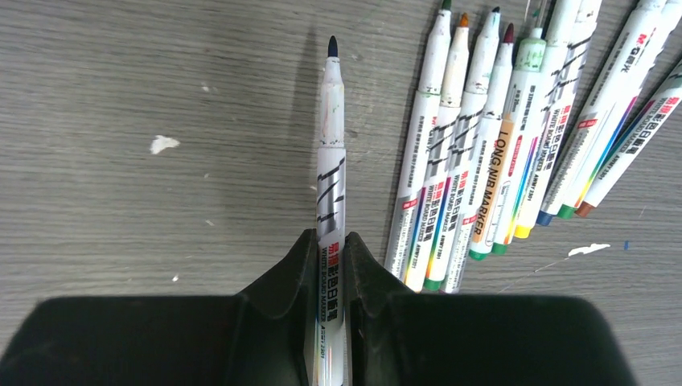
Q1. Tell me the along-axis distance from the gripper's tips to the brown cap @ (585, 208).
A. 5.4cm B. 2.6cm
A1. B

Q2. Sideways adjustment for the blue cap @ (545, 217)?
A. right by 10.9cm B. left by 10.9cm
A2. A

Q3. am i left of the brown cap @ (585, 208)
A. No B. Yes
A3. B

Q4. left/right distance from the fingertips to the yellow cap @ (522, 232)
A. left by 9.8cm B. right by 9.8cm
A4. B

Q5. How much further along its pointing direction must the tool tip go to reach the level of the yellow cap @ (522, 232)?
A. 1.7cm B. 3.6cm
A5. A

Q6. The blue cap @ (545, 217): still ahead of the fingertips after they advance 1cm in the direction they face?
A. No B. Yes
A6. B

